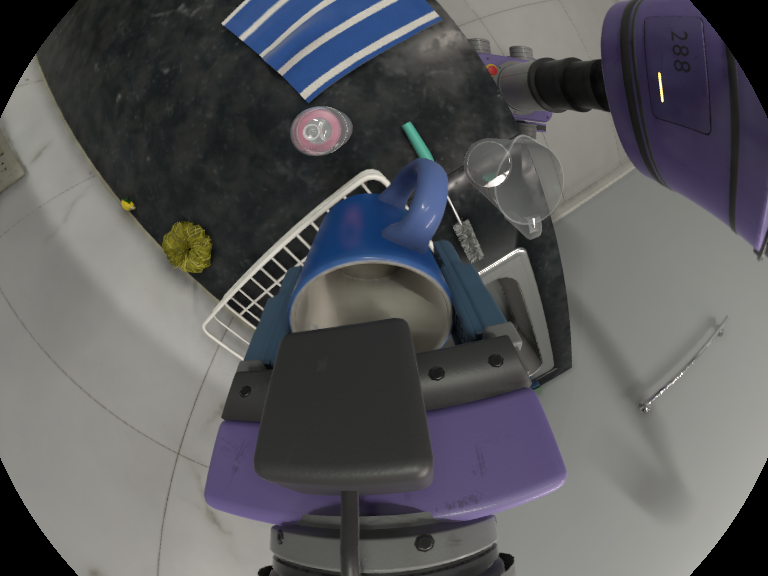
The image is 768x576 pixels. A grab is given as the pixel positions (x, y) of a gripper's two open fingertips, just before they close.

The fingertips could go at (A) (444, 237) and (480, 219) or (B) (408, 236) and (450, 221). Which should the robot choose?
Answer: A

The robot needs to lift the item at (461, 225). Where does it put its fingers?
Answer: [[452, 239], [477, 226]]

